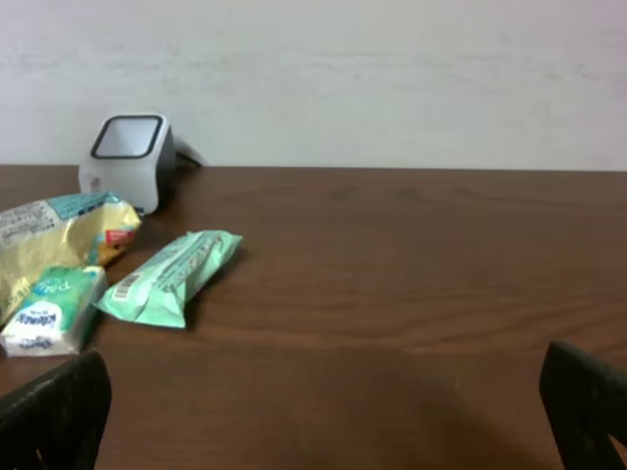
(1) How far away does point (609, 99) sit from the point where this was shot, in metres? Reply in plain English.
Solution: Point (609, 99) sits 0.538 metres from the camera.
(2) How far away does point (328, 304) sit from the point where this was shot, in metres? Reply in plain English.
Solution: Point (328, 304) sits 0.358 metres from the camera.
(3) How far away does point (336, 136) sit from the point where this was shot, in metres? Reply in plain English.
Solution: Point (336, 136) sits 0.583 metres from the camera.
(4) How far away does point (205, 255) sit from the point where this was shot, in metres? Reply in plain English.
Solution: Point (205, 255) sits 0.375 metres from the camera.
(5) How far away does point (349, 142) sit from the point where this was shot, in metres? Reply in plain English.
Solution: Point (349, 142) sits 0.587 metres from the camera.
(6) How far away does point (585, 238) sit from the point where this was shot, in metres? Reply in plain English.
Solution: Point (585, 238) sits 0.440 metres from the camera.
